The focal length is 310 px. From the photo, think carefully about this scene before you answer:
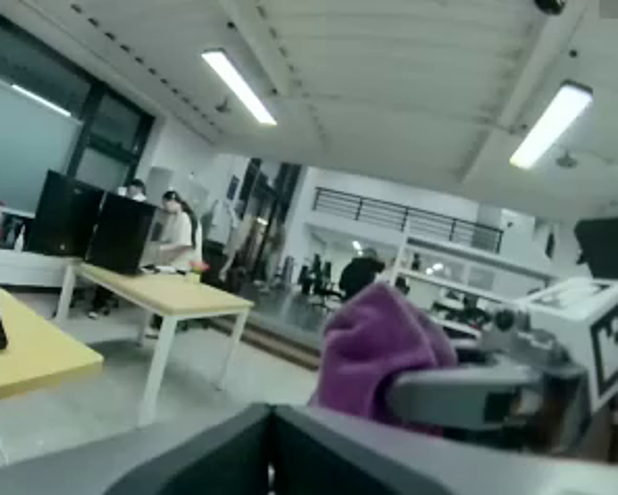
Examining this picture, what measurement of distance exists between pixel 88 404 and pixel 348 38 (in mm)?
2912

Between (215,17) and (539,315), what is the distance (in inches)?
109.64

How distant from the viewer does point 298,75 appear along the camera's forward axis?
2673mm

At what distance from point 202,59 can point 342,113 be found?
150.4 cm

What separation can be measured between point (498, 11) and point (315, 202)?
4510 millimetres

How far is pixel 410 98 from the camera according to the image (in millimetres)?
2556

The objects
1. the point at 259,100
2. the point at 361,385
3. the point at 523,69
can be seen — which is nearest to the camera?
the point at 361,385

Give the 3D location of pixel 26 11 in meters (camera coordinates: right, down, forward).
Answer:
(-2.352, -2.113, 1.677)

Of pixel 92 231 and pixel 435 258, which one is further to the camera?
pixel 435 258

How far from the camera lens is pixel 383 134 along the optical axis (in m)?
3.31

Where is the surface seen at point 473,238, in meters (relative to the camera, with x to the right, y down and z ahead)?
(3.105, -0.184, 5.708)

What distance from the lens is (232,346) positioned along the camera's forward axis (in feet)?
7.22

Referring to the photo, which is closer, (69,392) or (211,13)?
(69,392)

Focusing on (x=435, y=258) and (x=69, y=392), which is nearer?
(x=69, y=392)

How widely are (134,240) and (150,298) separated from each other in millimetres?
453

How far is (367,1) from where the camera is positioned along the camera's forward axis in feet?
5.46

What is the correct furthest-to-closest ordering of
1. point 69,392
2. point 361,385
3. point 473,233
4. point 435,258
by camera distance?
point 473,233
point 435,258
point 69,392
point 361,385

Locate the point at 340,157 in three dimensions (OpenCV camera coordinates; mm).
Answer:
(431, -1210, 4151)

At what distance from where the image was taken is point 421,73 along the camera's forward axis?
220.4 cm

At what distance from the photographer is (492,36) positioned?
161.7 cm

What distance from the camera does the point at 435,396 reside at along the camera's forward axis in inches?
6.23

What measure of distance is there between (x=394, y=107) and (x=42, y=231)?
9.412ft

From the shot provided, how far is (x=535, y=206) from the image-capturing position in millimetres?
3502
